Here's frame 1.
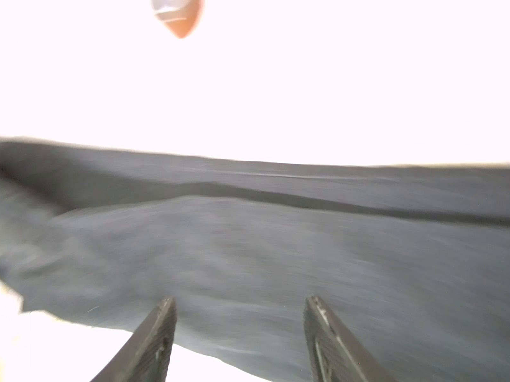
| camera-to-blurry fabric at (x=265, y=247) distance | 200 mm |
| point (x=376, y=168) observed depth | 178 mm |
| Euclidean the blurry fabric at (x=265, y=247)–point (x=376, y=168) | 110 mm |
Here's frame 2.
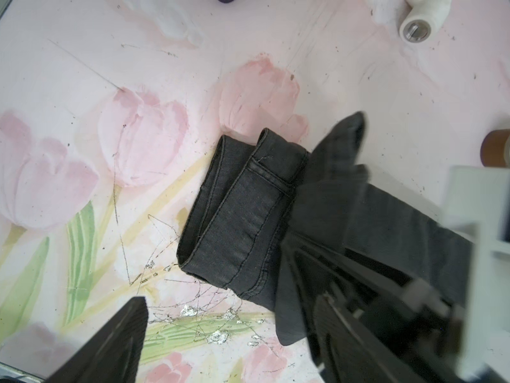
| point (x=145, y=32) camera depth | 208 mm |
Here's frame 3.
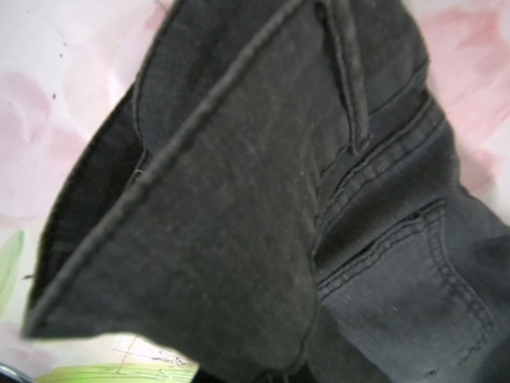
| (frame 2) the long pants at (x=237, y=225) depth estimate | 242 mm |
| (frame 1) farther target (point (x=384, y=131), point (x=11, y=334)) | point (x=11, y=334) |
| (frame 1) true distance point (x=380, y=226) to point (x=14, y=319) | 499 mm |
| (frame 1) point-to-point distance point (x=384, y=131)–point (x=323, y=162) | 49 mm |
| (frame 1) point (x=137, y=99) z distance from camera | 223 mm |
